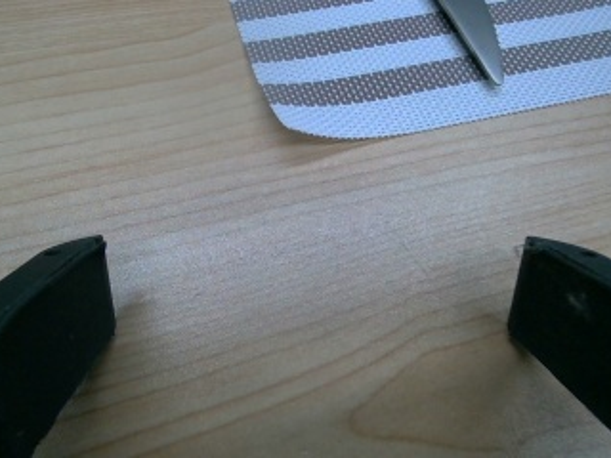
### Compute the depth of the bench located at (54, 123) in camera coordinates. (Unit: m) No need to be exact.
~0.12 metres

### point (289, 327) or point (197, 52) nearer to camera
point (289, 327)

### Let me know the depth of point (447, 20). (Unit: m) No need to be exact.
~0.15 metres

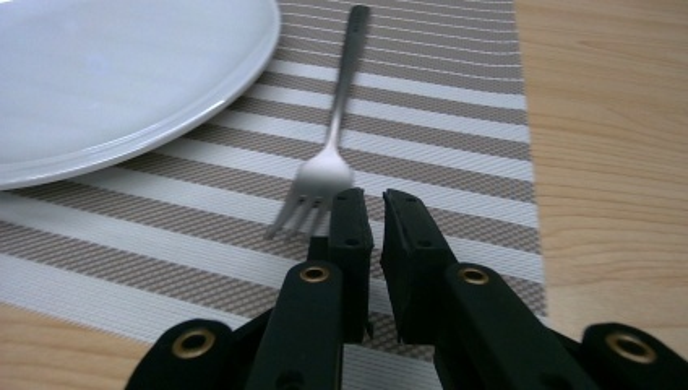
### Compute the depth of the fork located at (325, 168) in camera coordinates. (Unit: m) No need to be exact.
~0.14 metres

### point (502, 75) or point (563, 311) nearer to camera
point (563, 311)

### Let me know the depth of point (26, 348). (Unit: m) No need to be exact.
~0.11 metres

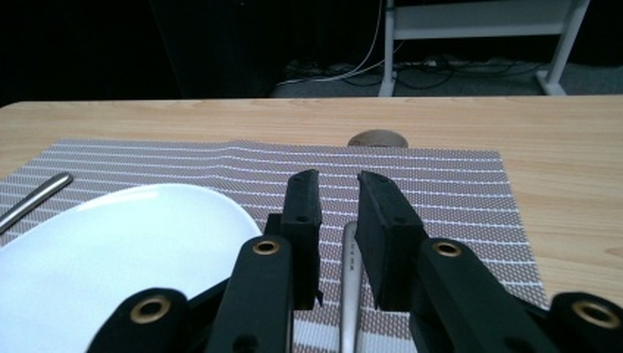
### Compute the depth of the white plate located at (110, 243) in camera coordinates. (Unit: m) No need to be exact.
~0.22 metres

### the fork located at (350, 287) or the small brown disc located at (376, 138) nearer to camera
the fork

### Let me know the depth of the striped placemat located at (441, 183). (Unit: m) No need to be exact.
~0.23 metres

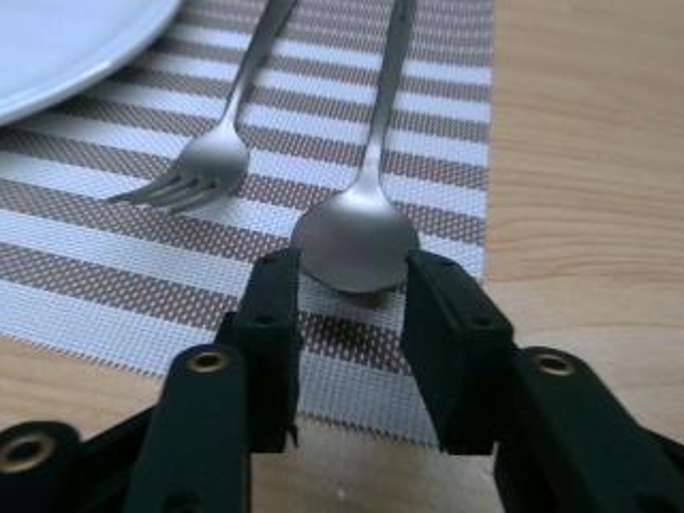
### Compute the depth of point (75, 244) in camera coordinates. (Unit: m) No need to be exact.
~0.13 metres

### point (631, 240) or point (157, 67) nearer to camera
point (631, 240)

### Let me know the depth of the striped placemat located at (75, 266). (Unit: m) No need to be exact.
~0.13 metres

